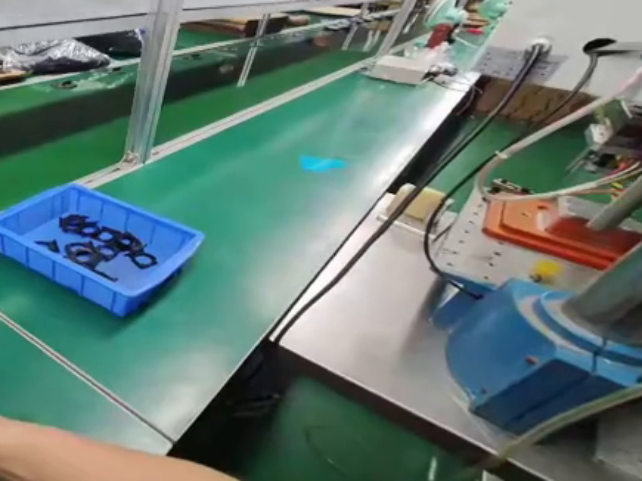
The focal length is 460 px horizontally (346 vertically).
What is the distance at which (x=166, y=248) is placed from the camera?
645mm

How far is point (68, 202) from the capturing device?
2.109ft

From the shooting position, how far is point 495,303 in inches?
28.18

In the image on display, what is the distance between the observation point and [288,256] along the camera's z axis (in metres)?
0.850

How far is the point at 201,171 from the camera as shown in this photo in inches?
38.71

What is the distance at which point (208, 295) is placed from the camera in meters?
0.659

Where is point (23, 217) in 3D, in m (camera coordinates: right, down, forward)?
(-0.391, -0.028, 0.566)

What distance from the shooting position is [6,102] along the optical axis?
1056mm

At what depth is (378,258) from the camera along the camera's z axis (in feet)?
3.106

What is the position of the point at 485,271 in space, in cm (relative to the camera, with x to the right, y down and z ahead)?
(18.5, 4.4, 76.3)

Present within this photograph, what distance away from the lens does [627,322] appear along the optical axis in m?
0.630
